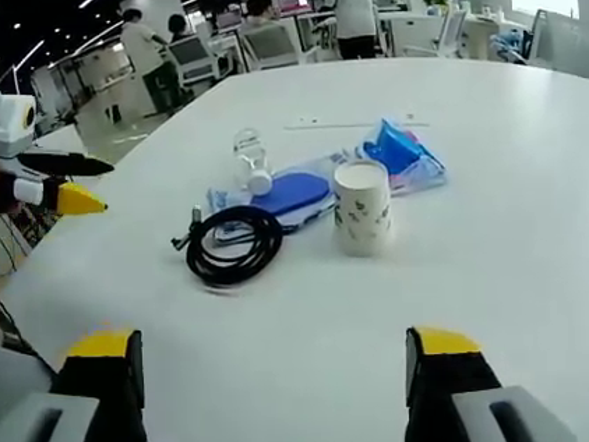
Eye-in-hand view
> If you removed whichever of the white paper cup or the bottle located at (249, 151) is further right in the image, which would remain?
the bottle
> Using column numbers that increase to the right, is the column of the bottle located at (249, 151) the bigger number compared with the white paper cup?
no
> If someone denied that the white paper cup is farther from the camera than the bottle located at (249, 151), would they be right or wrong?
right
